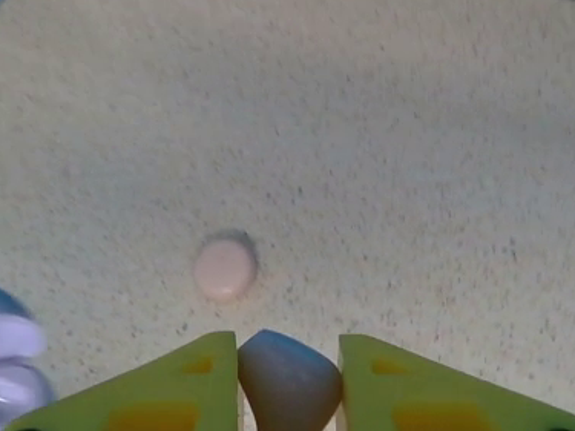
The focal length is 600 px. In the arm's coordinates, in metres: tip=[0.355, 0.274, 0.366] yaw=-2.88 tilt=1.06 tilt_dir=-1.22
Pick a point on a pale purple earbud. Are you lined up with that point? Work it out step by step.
Pale purple earbud: pixel (292, 379)
Where the gripper would land if lowered straight down: (291, 365)
Offset right in the picture: about 0.002 m
Offset up in the picture: about -0.005 m
Picture right, in the arm's axes = (cos(yaw), sin(yaw)) = (cos(-2.88), sin(-2.88)) = (-0.966, -0.259)
Picture up, in the arm's axes = (-sin(yaw), cos(yaw)) = (0.259, -0.966)
Move = offset right * picture right + offset up * picture up = 0.002 * (-0.966, -0.259) + (-0.005) * (0.259, -0.966) = (-0.003, 0.004) m
New position = tip + move = (0.355, 0.274) + (-0.003, 0.004) = (0.352, 0.278) m
Length of the move = sqrt((-0.003)^2 + 0.004^2) = 0.005 m
Lined up (within 0.02 m)? 0.005 < 0.02, so yes
